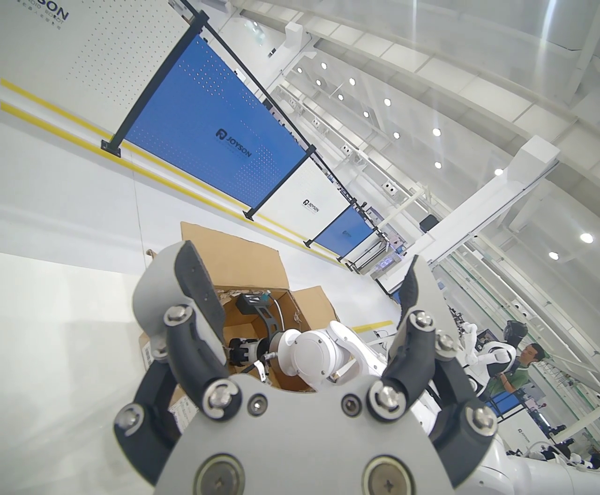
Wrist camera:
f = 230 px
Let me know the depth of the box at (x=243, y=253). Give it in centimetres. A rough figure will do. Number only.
51

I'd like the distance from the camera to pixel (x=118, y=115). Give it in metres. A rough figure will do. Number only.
1.53

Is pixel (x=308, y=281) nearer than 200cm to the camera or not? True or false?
False

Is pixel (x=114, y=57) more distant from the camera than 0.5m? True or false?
True

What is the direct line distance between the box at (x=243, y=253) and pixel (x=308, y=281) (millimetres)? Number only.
2576

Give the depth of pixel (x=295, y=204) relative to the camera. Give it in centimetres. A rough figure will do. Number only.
313

